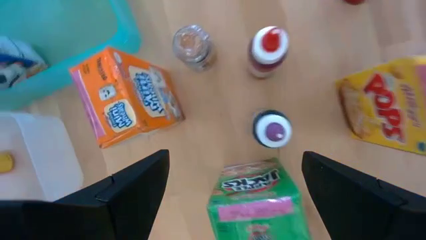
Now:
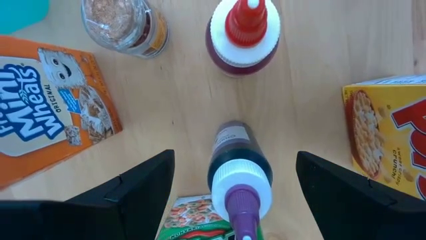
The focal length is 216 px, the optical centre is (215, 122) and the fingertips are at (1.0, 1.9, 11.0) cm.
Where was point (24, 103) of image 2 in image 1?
[149, 92]
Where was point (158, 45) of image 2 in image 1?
[212, 61]
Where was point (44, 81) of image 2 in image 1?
[153, 82]
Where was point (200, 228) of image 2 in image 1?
[245, 174]
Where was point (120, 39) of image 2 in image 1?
[195, 56]
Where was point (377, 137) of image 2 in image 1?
[358, 107]
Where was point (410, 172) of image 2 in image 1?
[376, 122]
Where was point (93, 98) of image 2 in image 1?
[171, 95]
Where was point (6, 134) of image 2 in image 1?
[147, 105]
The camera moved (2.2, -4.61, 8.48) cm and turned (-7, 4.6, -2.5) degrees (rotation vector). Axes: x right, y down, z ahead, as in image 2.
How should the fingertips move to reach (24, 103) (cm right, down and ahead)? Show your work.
Match in image 1: (149, 92)
Lens distortion: small
Without the rotation = (149, 92) rotated by (7, -4.6, 2.5) degrees = (130, 60)
Disparity in x = 130 - 24 = 106 px
Pixels from centre = 130 - 215 = -85 px
Depth = (focal length * move right - pixels from centre * move ahead) / disparity = (216 * 2.2 - (-85) * 8.48) / 106 = (475.2 - (-720.8)) / 106 = 1196 / 106 = 11.3 cm
Right of the camera = (x - centre x) * depth / focal length = (24 - 215) * 11.3 / 216 = -10.0 cm
Down from the camera = (y - centre y) * depth / focal length = (103 - 122) * 11.3 / 216 = -1.0 cm
Offset = (right, down, depth) - fingertips = (-10.0, -1.0, 11.3) - (1.0, 1.9, 11.0) = (-11.0, -2.9, 0.3) cm
Is that point where the fingertips would close? no
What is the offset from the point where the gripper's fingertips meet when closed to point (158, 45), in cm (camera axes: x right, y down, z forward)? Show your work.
Match in image 1: (212, 61)
Lens distortion: small
Without the rotation = (212, 61) rotated by (7, -4.6, 2.5) degrees = (197, 31)
Disparity in x = 197 - 158 = 39 px
Pixels from centre = 197 - 215 = -18 px
Depth = (focal length * move right - pixels from centre * move ahead) / disparity = (216 * 2.2 - (-18) * 8.48) / 39 = (475.2 - (-152.64)) / 39 = 627.84 / 39 = 16.1 cm
Right of the camera = (x - centre x) * depth / focal length = (158 - 215) * 16.1 / 216 = -4.2 cm
Down from the camera = (y - centre y) * depth / focal length = (45 - 122) * 16.1 / 216 = -5.7 cm
Offset = (right, down, depth) - fingertips = (-4.2, -5.7, 16.1) - (1.0, 1.9, 11.0) = (-5.2, -7.6, 5.1) cm
Is that point where the fingertips would close? no
